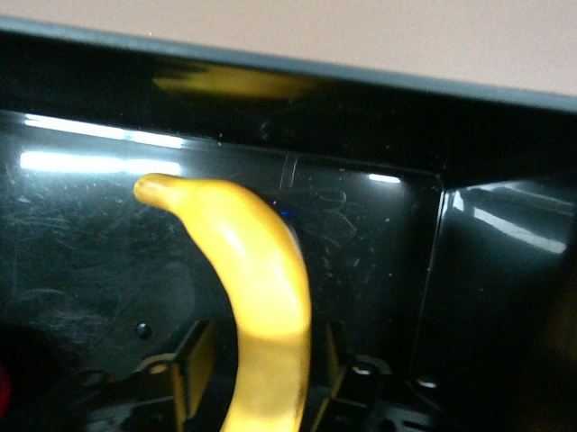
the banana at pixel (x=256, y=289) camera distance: 14.2 centimetres
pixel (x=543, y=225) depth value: 11.9 centimetres
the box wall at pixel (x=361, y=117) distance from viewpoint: 11.3 centimetres
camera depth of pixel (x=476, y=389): 14.0 centimetres
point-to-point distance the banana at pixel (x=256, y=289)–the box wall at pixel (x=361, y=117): 7.7 centimetres
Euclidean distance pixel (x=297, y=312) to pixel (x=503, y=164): 10.2 centimetres
